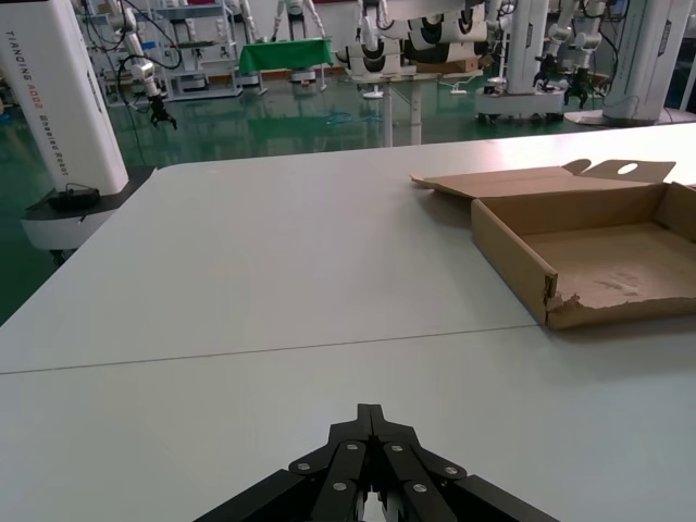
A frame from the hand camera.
1. How far off is the surface at (165, 332) from whoever took this picture?
[a] 0.74m
[b] 0.40m
b
2. How far off is the surface at (408, 30) from whoever took this picture?
[a] 0.95m
[b] 1.38m
[c] 0.65m
[d] 2.02m
d
3. How far off is the surface at (456, 442) from whoever took this picture?
[a] 0.19m
[b] 0.28m
b
4. How far off is the surface at (252, 32) from whoever took this picture?
[a] 4.73m
[b] 2.70m
a
5. How far off is the surface at (383, 72) from whoever took this picture?
[a] 8.51m
[b] 3.46m
[c] 5.43m
[d] 2.21m
d
6. How far off is the surface at (410, 384) from whoever took this picture?
[a] 0.15m
[b] 0.32m
[c] 0.07m
[d] 0.03m
b
7. please estimate depth for the surface at (322, 90)
[a] 3.37m
[b] 4.91m
b
